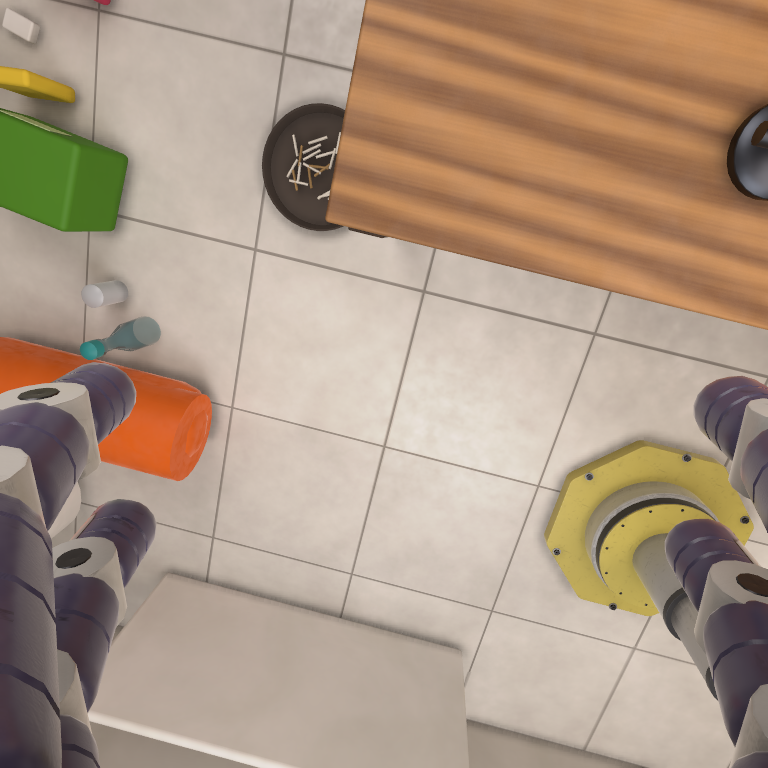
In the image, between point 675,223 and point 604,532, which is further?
point 604,532

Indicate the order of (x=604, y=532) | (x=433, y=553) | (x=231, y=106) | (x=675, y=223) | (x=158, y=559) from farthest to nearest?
(x=158, y=559), (x=433, y=553), (x=604, y=532), (x=231, y=106), (x=675, y=223)

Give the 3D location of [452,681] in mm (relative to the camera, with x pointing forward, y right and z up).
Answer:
(1651, 224, -975)

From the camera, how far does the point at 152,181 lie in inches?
56.12

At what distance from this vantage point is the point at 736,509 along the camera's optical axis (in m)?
1.49

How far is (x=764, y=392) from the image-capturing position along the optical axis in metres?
0.16

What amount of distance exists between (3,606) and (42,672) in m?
0.01

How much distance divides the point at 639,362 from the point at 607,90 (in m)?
1.03

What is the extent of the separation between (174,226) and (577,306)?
1.17 m

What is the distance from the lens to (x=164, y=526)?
1.77m

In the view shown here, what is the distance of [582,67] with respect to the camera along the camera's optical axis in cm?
56.2

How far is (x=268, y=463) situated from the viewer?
5.423 feet

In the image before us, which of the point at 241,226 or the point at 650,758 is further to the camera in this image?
the point at 650,758

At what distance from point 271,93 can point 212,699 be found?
65.40 inches

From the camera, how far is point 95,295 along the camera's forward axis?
1.41 metres

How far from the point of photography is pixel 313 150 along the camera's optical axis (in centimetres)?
135.7

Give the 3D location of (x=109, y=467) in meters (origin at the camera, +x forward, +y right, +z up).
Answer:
(1.718, -0.936, -0.285)

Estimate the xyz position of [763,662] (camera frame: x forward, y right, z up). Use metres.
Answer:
(0.134, 0.101, -0.074)

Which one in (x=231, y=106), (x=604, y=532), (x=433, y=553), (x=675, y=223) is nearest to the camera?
(x=675, y=223)

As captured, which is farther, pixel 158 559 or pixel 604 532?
pixel 158 559

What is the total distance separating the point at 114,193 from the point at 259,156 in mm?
420

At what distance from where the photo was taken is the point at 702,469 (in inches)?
57.72

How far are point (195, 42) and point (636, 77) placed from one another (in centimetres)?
120.9
